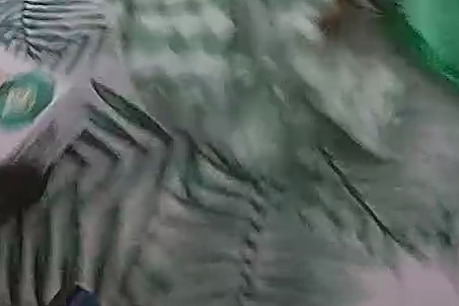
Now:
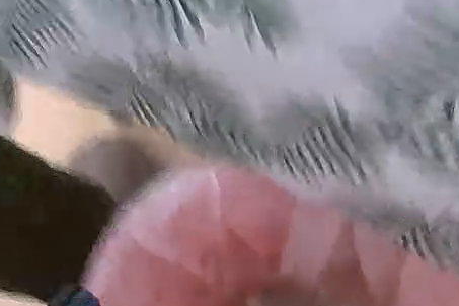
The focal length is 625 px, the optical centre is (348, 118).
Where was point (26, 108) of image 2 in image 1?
out of view
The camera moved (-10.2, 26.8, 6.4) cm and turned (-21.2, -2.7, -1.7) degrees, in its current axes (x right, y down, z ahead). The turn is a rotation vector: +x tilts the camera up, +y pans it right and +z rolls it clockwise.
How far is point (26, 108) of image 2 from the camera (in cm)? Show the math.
Match in image 1: out of view, so can't triangulate
Depth ~ 83.3 cm
